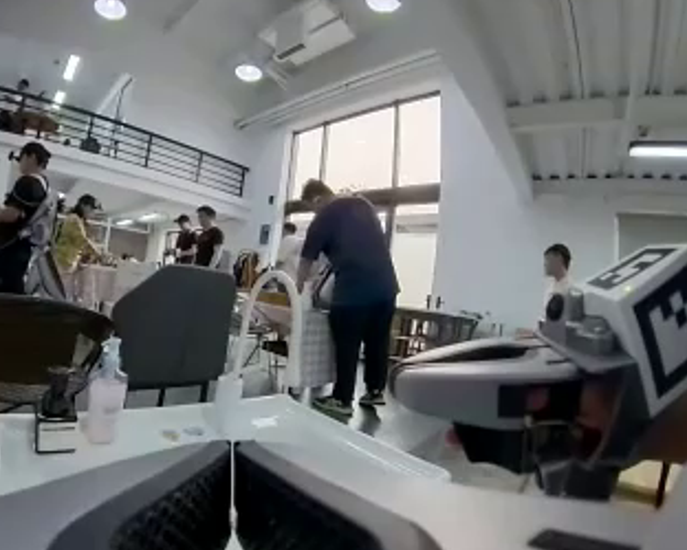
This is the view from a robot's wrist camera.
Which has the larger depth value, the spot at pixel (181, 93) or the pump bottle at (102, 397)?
spot at pixel (181, 93)
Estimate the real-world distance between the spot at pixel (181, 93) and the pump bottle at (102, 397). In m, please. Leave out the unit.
6.823
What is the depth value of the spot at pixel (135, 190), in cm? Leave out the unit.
498.0
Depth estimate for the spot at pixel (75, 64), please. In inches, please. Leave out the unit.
151.4
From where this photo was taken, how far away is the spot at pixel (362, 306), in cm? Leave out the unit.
217.8
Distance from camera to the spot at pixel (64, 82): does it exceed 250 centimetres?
Yes.
